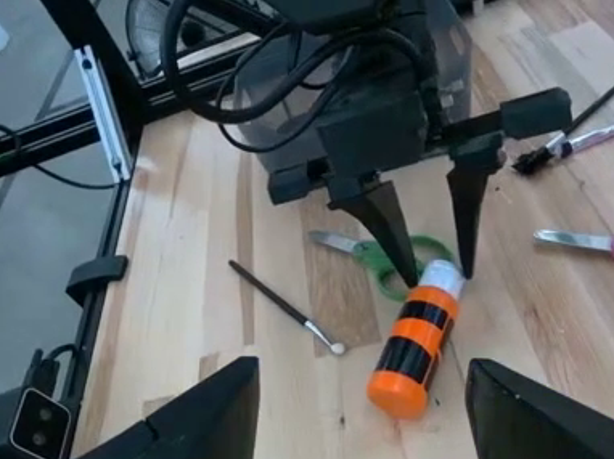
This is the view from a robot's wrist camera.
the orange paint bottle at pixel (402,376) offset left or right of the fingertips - 4 cm right
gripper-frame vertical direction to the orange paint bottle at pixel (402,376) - down
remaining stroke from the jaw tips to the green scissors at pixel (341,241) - 30 cm
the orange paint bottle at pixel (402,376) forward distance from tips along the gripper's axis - 16 cm
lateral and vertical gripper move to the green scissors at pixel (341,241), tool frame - 1 cm right; 5 cm down
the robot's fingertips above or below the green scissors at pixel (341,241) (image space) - below
